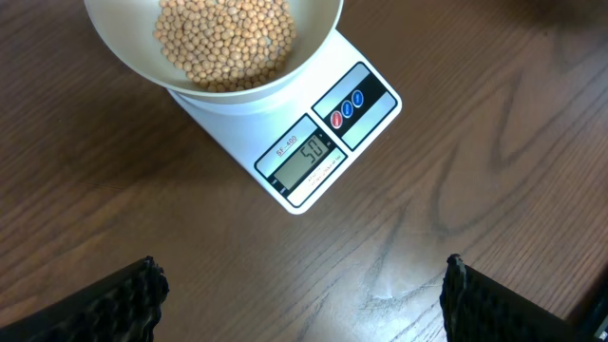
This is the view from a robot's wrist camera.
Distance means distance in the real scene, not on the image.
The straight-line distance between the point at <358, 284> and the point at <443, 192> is 0.122 m.
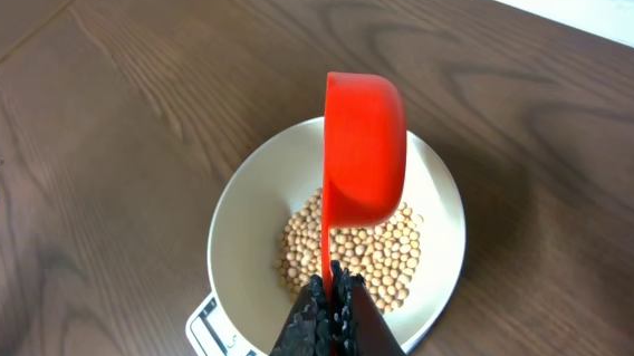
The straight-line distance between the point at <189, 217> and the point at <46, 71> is 0.467 m.
